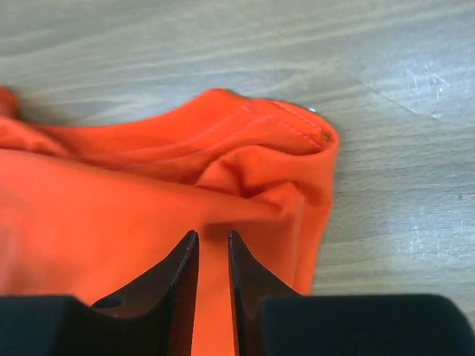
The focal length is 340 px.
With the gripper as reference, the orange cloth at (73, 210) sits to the left.
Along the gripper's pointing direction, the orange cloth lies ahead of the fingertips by 1.2 in.
